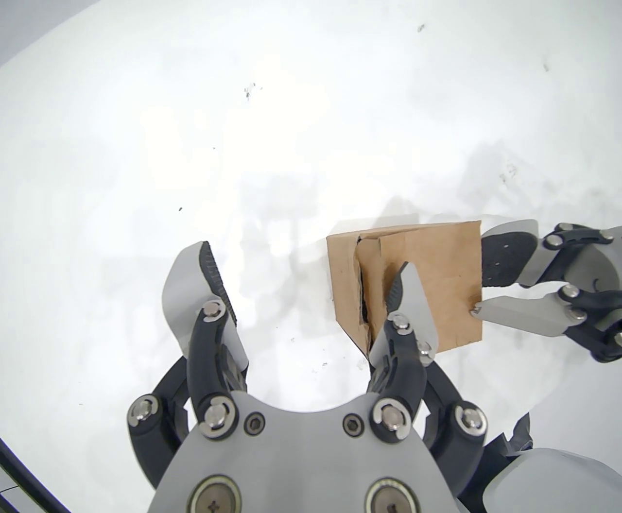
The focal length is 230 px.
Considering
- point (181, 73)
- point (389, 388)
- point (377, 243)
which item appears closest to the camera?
point (389, 388)

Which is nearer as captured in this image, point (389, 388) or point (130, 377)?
point (389, 388)

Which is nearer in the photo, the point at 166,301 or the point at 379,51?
the point at 166,301

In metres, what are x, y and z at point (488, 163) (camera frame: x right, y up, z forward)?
(0.188, 0.100, 0.226)

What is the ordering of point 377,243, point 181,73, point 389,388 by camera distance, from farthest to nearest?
point 181,73
point 377,243
point 389,388

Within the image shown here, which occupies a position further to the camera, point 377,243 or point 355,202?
point 355,202

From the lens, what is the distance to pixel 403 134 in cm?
21.1

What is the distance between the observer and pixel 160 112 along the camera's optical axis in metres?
0.183

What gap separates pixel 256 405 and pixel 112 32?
0.292 meters

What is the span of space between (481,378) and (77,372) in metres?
0.408

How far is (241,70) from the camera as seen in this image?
188 mm

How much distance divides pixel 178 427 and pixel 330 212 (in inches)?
7.13

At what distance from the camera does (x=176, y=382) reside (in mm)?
81

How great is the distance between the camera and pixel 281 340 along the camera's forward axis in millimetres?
216

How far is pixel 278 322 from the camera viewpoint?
21.4cm

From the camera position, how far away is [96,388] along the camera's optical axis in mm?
198

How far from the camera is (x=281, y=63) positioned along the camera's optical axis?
0.191m

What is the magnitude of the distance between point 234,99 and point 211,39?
0.177ft

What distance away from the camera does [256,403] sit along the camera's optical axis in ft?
0.205

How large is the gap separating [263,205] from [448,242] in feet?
0.467

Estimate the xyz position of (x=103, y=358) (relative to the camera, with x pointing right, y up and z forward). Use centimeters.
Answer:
(-17.7, -8.5, 19.6)

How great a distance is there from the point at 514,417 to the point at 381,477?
1.172ft

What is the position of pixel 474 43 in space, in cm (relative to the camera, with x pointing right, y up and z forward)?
(17.2, 22.0, 21.0)
